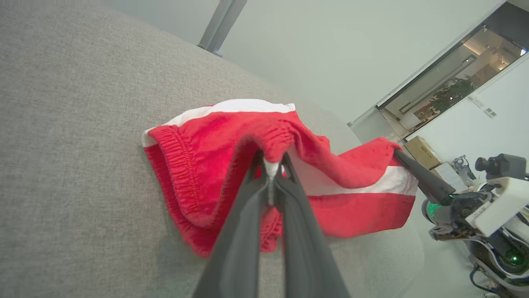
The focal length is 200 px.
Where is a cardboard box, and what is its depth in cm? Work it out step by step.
Position in the image: (419, 149)
Endpoints: (411, 139), (434, 167)
Size in the image = √((434 − 411)² + (167 − 139)²) = 36 px
Physical size ≈ 50.5 cm
Depth = focal length × physical size ÷ size in the image = 200 × 50.5 ÷ 36 = 280.6 cm
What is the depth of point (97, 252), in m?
0.117
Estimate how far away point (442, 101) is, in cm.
319.6
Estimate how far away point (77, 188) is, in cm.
12.7
